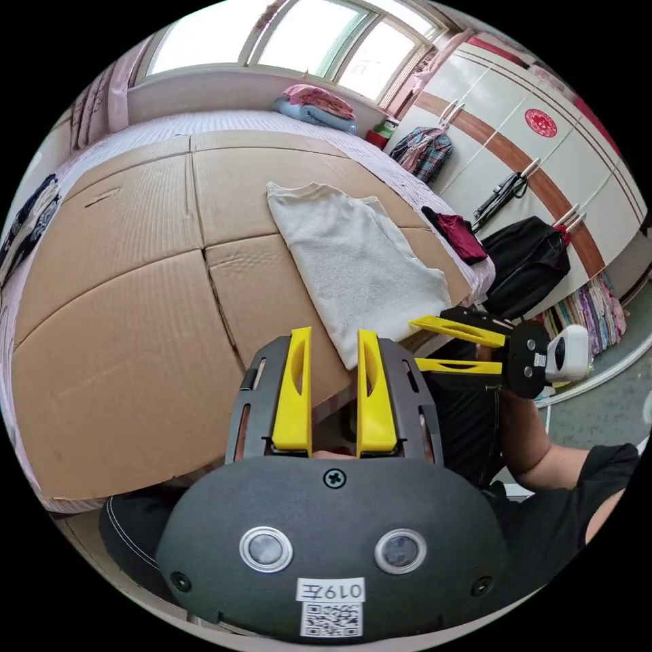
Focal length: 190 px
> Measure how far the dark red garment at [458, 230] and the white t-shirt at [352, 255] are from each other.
approximately 0.965m
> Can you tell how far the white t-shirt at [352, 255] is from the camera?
approximately 0.387m
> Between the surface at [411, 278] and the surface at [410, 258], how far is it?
approximately 0.062m
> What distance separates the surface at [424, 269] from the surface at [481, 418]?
approximately 0.445m
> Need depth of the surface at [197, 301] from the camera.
approximately 0.252m
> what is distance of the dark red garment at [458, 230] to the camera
approximately 0.888m
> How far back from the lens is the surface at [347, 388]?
approximately 0.297m
